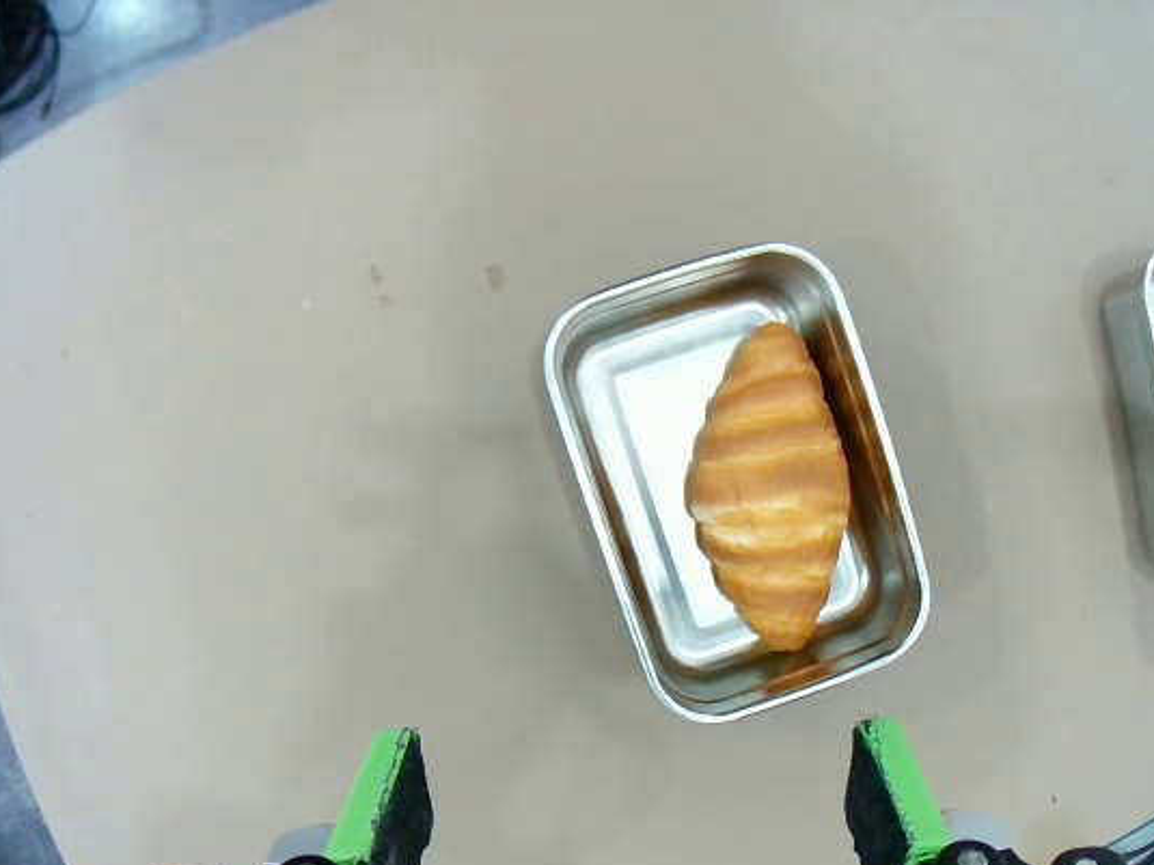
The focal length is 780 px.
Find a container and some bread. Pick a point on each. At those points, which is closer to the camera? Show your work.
Container: at (639, 354), depth ~ 35.6 cm
Bread: at (768, 497), depth ~ 32.1 cm
Depths: 32.1 < 35.6
Closer to the camera: bread
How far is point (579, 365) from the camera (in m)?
0.356
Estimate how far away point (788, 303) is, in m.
0.352
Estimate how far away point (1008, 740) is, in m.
0.383
